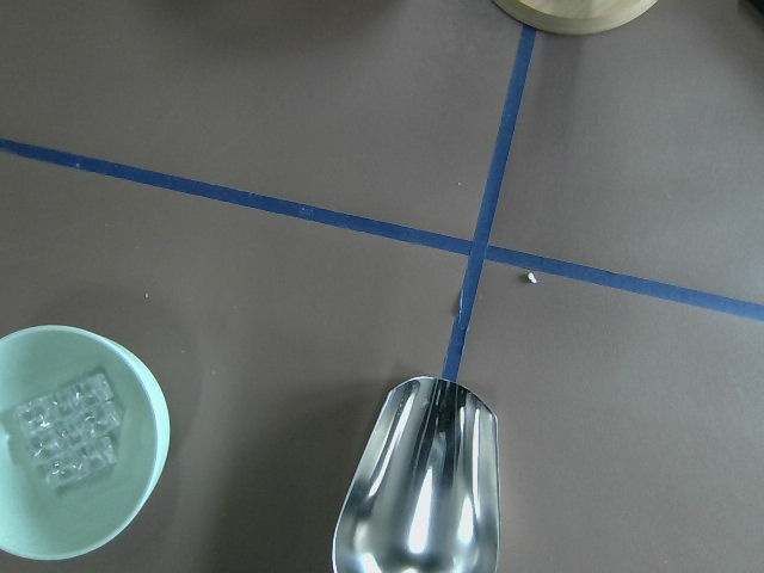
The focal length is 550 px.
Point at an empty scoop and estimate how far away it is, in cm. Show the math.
Location: (418, 484)
Edge pixels: (355, 475), (498, 475)
Span in pixels = 498 - 355 = 143 px
Real span ≈ 9.0 cm
Distance = focal length * real span / span in pixels = 550 * 9.0 / 143 = 34.6 cm
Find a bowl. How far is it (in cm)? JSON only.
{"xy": [72, 445], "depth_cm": 36.8}
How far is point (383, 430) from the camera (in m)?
0.350
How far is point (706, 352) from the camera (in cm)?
36.1
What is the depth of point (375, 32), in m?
0.387
